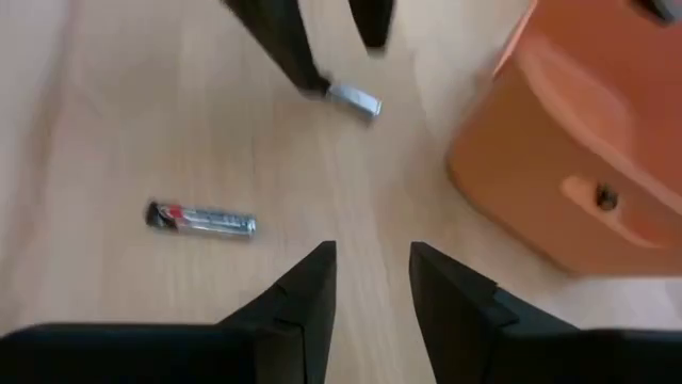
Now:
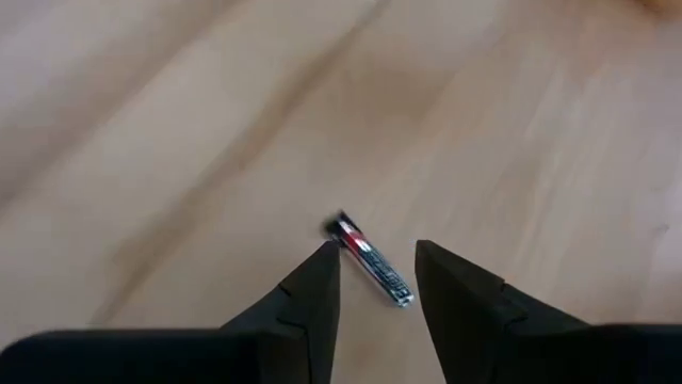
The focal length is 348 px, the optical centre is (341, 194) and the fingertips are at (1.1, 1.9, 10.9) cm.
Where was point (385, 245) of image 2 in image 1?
[210, 199]
